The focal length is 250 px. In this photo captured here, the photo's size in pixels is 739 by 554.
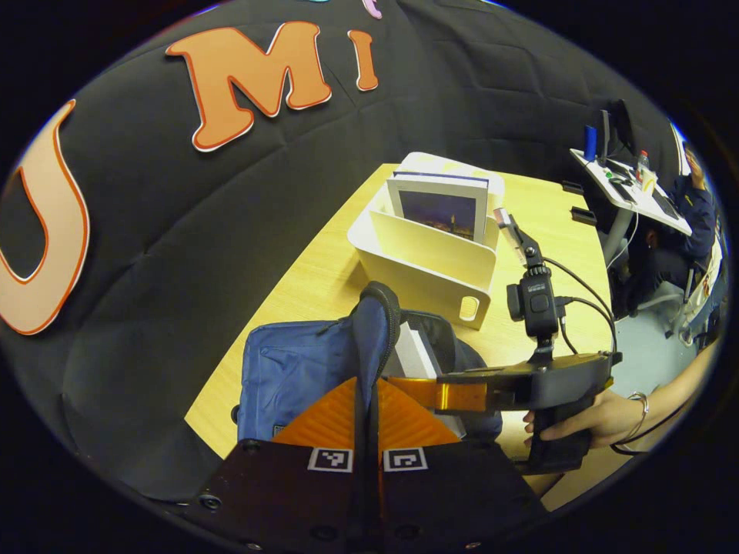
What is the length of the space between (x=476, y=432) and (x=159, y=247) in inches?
22.76

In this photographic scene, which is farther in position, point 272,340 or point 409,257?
point 409,257

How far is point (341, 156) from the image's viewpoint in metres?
0.626

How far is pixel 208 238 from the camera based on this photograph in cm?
36.5

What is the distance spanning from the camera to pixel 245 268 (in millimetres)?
474

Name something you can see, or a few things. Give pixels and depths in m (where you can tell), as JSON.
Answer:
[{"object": "white desk", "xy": [620, 196]}, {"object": "blue schoolbag", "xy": [296, 369], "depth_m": 0.347}, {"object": "person", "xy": [689, 208]}, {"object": "cream bookshelf", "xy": [420, 261]}, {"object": "wooden table", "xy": [313, 277], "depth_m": 0.592}]

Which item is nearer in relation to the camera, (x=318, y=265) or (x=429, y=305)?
(x=429, y=305)

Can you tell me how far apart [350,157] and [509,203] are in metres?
0.513

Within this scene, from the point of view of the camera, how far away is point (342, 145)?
60.3cm

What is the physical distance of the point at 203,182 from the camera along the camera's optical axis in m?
0.306

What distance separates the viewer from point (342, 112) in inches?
20.64

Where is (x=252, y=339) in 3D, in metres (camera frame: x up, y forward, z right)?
(-0.119, 0.367, -0.194)

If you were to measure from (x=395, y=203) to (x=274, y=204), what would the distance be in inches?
10.12

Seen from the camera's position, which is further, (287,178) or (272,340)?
(287,178)

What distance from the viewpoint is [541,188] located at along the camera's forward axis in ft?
2.145

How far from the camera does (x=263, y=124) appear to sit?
1.123ft

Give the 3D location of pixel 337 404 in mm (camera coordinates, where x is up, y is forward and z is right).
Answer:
(-71, 105, -15)

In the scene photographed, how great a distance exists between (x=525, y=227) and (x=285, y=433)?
0.705 m
